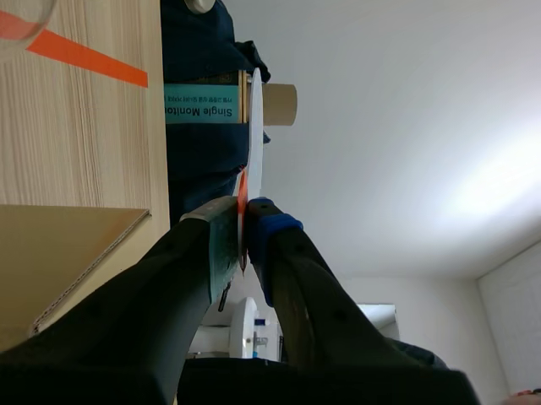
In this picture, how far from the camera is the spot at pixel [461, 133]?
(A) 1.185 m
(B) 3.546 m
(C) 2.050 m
A
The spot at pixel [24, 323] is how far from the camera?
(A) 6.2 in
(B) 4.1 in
B
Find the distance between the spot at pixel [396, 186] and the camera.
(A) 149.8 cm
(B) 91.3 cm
A
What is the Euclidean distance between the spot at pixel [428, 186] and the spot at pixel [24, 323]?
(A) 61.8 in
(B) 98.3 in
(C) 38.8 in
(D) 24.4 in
A
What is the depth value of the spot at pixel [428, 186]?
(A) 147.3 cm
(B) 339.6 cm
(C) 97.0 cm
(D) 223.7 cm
A
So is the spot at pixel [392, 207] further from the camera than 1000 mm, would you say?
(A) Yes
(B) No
A
